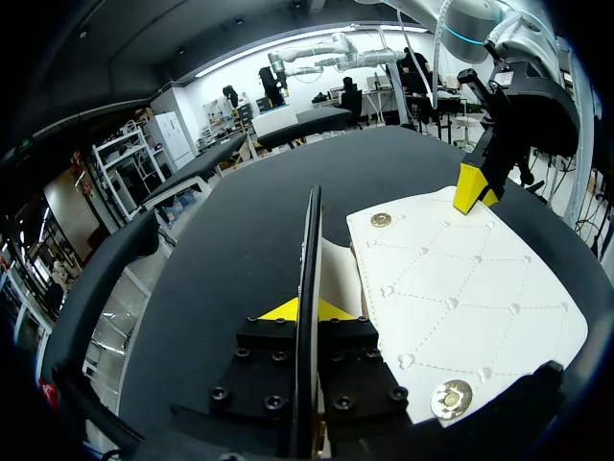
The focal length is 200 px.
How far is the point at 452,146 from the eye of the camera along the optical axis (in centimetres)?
38.8

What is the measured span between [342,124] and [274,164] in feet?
3.166

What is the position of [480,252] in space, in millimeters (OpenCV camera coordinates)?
(127, 17, 107)

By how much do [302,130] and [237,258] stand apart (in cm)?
127.2

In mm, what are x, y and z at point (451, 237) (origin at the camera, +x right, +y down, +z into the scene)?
(114, 8, 131)

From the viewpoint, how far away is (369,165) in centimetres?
41.1

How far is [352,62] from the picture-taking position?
1371 mm

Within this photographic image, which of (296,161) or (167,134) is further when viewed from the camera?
(167,134)

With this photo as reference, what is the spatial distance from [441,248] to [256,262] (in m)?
0.223

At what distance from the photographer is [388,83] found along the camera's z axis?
4191 mm

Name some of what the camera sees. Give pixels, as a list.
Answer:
- quilted panel (451, 396)

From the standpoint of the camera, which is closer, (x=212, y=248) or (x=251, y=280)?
(x=251, y=280)

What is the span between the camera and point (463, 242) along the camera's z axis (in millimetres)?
121

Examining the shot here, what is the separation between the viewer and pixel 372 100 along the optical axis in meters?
4.295

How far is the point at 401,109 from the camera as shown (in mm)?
1749

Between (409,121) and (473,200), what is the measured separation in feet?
7.596

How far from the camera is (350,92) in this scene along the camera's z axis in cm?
348.6

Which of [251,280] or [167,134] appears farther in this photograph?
[167,134]
